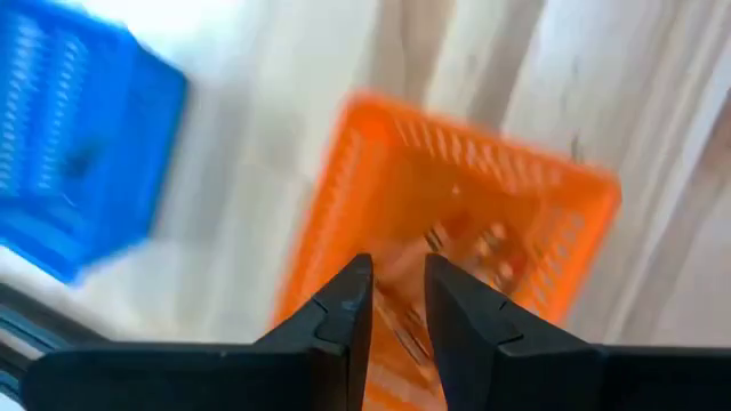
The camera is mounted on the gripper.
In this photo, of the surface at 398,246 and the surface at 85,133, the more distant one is the surface at 85,133.
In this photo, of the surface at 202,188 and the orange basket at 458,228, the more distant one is the surface at 202,188.
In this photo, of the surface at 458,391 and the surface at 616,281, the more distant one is the surface at 616,281.
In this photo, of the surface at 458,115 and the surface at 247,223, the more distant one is the surface at 247,223.
